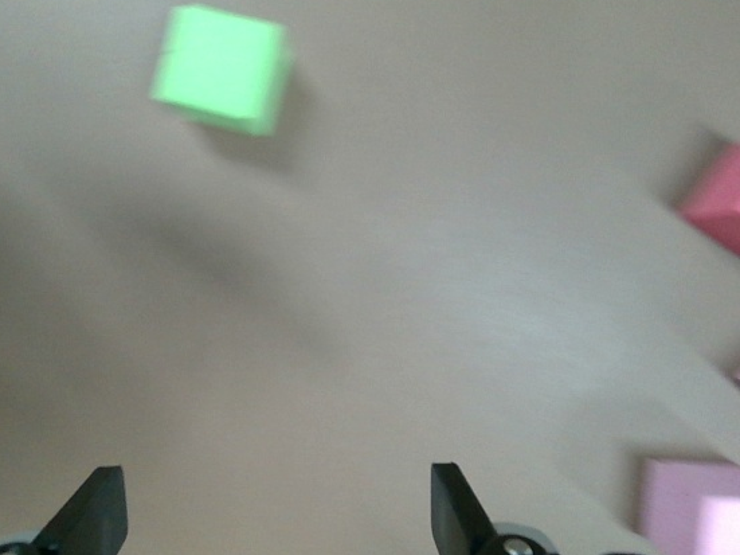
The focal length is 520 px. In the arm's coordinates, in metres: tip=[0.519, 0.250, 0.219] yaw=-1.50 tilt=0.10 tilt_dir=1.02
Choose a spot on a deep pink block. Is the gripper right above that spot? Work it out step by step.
Deep pink block: pixel (711, 207)
Where the gripper would land: (320, 345)
Gap right in the image ≈ 0.256 m
Gap up in the image ≈ 0.095 m
Image right, in the arm's axes = (cos(yaw), sin(yaw)) = (cos(-1.50), sin(-1.50)) = (0.071, -0.997)
Image up, in the arm's axes = (-sin(yaw), cos(yaw)) = (0.997, 0.071)
Move = gap right × image right + gap up × image up = 0.256 × (0.071, -0.997) + 0.095 × (0.997, 0.071) = (0.113, -0.248) m
Target = tip + move = (0.519, 0.250) + (0.113, -0.248) = (0.632, 0.002) m
Length of the move = √(0.113² + (-0.248)²) = 0.273 m
Lined up (within 0.02 m)? 0.273 ≥ 0.02, so no
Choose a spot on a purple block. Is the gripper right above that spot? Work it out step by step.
Purple block: pixel (684, 495)
Where the gripper would land: (320, 345)
Gap right in the image ≈ 0.242 m
Gap up in the image ≈ -0.094 m
Image right, in the arm's axes = (cos(yaw), sin(yaw)) = (cos(-1.50), sin(-1.50)) = (0.071, -0.997)
Image up, in the arm's axes = (-sin(yaw), cos(yaw)) = (0.997, 0.071)
Move = gap right × image right + gap up × image up = 0.242 × (0.071, -0.997) + (-0.094) × (0.997, 0.071) = (-0.077, -0.248) m
Target = tip + move = (0.519, 0.250) + (-0.077, -0.248) = (0.442, 0.002) m
Length of the move = √((-0.077)² + (-0.248)²) = 0.260 m
Lined up (within 0.02 m)? 0.260 ≥ 0.02, so no
